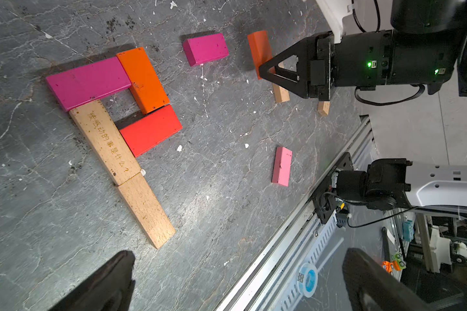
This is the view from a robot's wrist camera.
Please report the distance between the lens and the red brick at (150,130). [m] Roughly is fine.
0.22

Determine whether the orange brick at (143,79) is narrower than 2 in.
Yes.

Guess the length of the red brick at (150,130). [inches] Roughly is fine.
2

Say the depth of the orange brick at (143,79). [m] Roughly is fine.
0.22

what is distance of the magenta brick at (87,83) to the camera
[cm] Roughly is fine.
19

